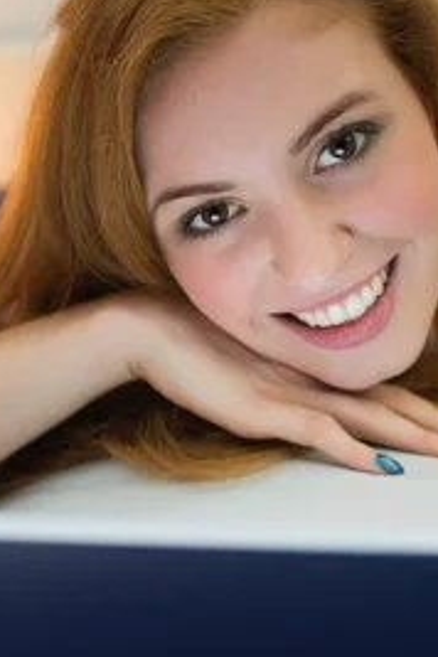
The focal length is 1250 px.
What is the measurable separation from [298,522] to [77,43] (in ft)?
1.29

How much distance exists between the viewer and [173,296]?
40.8 inches

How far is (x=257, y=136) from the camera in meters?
0.88

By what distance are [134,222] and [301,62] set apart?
0.56 feet

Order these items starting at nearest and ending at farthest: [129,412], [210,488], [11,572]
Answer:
1. [11,572]
2. [210,488]
3. [129,412]

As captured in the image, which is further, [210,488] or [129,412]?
[129,412]

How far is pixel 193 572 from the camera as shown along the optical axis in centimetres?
48

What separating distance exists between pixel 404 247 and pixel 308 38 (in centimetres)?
17

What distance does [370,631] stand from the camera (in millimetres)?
504

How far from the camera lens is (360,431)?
0.95 m

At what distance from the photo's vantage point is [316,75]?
0.91 meters

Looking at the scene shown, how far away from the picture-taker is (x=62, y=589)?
1.67 feet

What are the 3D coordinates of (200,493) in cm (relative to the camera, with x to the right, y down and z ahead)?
(-1, 12, 88)

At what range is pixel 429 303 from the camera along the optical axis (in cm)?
97

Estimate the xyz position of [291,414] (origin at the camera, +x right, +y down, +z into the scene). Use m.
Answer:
(0.05, 0.07, 0.94)

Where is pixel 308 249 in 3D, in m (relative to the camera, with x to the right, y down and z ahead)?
(0.06, -0.05, 0.88)

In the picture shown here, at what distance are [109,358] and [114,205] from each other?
0.13 m

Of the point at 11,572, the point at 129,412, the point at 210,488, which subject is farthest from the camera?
the point at 129,412

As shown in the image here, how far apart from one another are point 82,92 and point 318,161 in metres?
0.18

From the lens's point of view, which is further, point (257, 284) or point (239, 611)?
point (257, 284)

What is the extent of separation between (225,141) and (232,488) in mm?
244

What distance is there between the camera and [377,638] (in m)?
0.51

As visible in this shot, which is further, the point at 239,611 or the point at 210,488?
the point at 210,488
